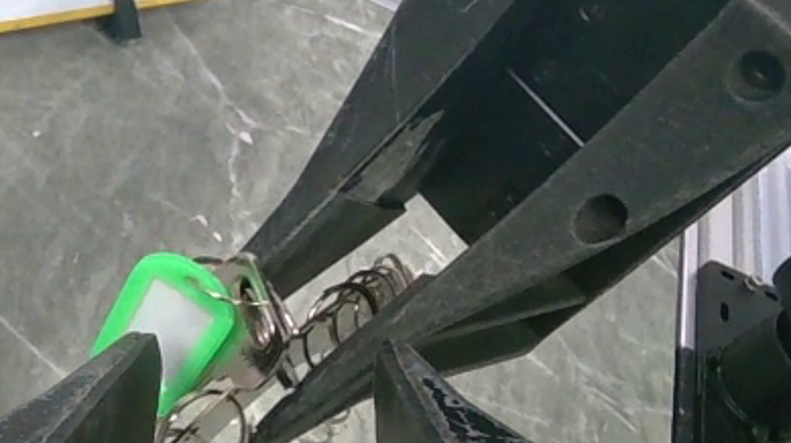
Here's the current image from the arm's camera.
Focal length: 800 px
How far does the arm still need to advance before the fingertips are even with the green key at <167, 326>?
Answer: 0.2 inches
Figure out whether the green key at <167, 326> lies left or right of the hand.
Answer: Left
